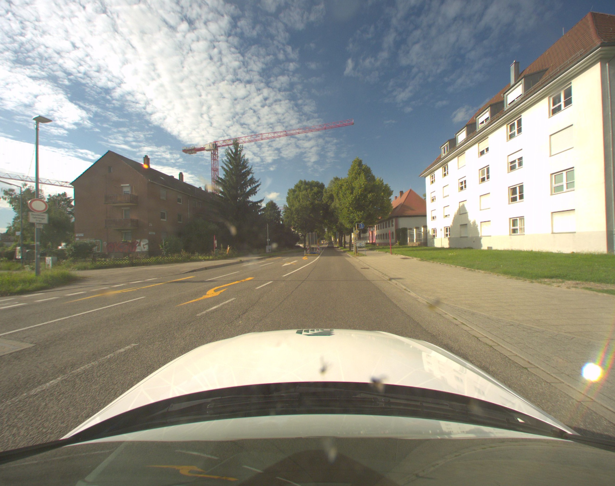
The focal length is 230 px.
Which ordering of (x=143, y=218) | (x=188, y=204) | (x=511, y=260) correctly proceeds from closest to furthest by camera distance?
(x=511, y=260) < (x=143, y=218) < (x=188, y=204)

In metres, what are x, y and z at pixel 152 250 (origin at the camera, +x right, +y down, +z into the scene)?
(-19.42, 1.03, 28.06)

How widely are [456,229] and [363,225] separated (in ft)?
41.9

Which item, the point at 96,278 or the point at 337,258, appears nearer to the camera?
the point at 96,278

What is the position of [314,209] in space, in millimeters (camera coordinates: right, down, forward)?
(479, -6690, 48779)

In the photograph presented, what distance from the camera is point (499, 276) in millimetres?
8893

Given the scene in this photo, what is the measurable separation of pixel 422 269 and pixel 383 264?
12.7 ft

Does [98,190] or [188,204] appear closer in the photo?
[98,190]

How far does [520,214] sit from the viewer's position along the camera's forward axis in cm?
1899

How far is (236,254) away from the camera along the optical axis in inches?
1050

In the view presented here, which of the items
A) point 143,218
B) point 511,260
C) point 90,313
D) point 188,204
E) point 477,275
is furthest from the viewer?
point 188,204

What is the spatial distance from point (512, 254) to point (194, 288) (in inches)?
749

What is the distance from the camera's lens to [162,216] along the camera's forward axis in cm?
3223

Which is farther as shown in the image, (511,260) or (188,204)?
(188,204)

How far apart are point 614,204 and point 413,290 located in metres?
15.5

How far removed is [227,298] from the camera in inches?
261

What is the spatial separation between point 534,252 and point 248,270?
19.8 metres

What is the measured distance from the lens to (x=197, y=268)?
1433 cm

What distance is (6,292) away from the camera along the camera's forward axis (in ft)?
27.5

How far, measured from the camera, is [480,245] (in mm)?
24101

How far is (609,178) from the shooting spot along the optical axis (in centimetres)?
1310

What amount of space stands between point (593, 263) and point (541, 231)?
8.48m

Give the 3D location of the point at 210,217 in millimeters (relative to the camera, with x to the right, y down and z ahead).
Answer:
(-18618, -4455, 42228)
